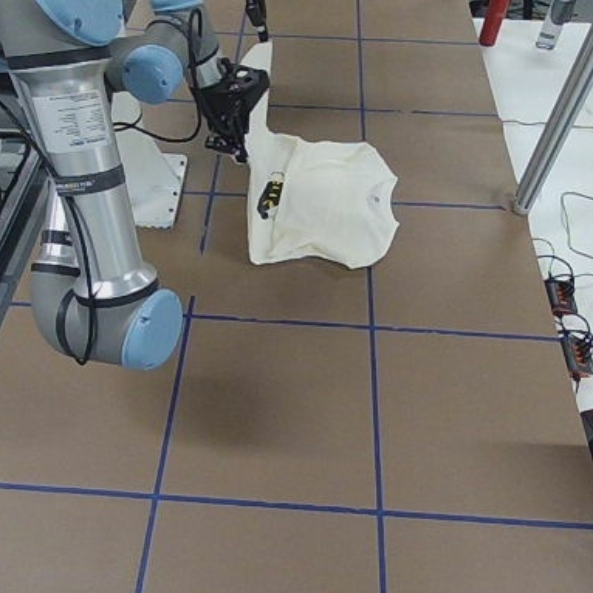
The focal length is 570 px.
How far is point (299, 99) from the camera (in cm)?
172.3
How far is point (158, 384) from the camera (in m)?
1.15
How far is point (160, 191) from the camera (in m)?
1.46
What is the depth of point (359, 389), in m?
1.15
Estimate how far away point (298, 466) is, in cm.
105.7
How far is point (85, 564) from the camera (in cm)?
95.6
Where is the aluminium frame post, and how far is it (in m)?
(578, 101), 1.164 m
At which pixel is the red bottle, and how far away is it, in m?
(499, 2), 1.973 m
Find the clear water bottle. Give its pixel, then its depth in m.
(561, 6), 1.970 m
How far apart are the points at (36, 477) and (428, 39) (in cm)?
183.7
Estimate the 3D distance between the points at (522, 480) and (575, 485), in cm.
9.3
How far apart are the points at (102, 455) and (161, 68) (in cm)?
67.3
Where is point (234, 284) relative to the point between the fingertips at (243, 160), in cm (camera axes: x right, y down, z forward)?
-2.9, 22.2, 20.0
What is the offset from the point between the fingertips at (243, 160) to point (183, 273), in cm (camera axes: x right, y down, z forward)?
-14.8, 19.5, 21.7
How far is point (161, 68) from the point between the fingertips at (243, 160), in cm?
33.3
